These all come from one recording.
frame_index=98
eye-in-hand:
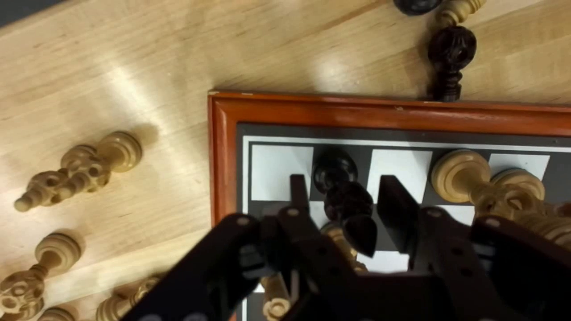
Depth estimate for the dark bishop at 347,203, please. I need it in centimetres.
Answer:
About 16.3cm.
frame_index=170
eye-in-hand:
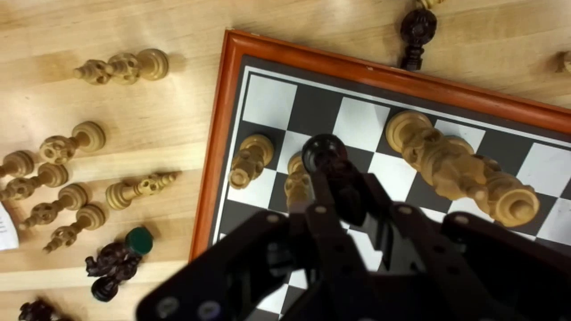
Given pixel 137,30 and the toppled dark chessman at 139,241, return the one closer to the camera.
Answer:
Pixel 137,30.
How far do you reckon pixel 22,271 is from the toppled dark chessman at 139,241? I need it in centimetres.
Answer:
About 18.7cm.
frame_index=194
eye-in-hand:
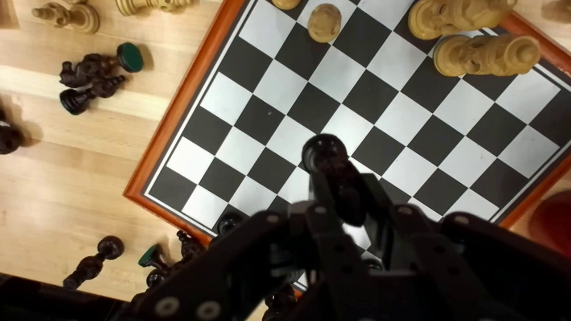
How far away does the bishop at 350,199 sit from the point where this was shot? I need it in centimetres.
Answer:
About 15.1cm.
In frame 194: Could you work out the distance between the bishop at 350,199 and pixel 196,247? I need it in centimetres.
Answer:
About 28.0cm.
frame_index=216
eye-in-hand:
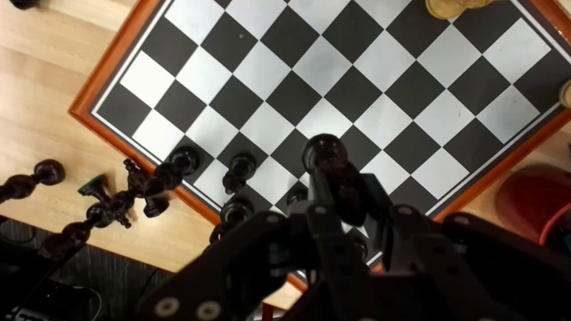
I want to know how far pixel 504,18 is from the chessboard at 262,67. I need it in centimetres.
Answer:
About 21.2cm.
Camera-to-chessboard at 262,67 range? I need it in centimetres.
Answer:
About 30.7cm.
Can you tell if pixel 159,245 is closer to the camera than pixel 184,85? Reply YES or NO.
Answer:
NO.
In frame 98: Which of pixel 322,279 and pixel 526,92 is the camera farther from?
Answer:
Pixel 526,92.
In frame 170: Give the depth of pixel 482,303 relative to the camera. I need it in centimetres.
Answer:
About 7.3cm.
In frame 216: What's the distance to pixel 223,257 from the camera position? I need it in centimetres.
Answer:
About 9.8cm.
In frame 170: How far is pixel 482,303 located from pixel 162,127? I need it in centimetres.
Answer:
About 30.3cm.
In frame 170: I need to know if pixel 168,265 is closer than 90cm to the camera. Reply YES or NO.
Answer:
YES.
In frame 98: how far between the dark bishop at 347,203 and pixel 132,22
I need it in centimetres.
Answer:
About 17.4cm.
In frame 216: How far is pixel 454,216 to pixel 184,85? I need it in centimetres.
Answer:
About 27.1cm.
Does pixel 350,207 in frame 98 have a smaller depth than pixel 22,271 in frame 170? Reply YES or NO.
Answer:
YES.
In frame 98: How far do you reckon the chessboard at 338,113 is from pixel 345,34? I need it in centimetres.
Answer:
About 5.1cm.
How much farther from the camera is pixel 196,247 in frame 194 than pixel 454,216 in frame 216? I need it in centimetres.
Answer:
26.1cm.
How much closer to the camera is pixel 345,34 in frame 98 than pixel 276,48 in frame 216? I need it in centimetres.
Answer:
9.0cm.
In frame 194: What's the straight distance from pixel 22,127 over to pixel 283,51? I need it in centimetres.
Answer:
About 32.1cm.
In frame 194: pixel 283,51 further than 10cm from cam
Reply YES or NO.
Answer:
YES.
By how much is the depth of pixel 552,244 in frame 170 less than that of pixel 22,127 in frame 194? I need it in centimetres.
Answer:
9.4cm.
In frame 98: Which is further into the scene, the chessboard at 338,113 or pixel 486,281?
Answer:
The chessboard at 338,113.
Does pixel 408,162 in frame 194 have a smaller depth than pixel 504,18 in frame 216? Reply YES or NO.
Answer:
NO.
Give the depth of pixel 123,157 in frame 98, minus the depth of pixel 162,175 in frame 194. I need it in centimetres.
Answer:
-14.4cm.
